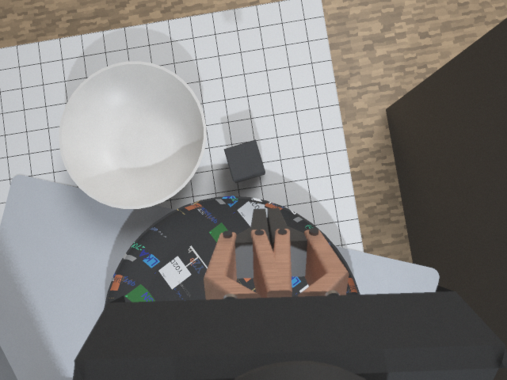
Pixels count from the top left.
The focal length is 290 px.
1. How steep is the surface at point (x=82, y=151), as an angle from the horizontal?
52 deg
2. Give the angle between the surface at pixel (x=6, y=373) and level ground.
90 deg
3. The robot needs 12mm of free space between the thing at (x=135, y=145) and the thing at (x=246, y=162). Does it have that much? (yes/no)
Yes
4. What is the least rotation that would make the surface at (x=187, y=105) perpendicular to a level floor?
38 deg
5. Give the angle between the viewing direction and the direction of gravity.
3 deg
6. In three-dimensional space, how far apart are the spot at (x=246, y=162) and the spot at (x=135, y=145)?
139mm
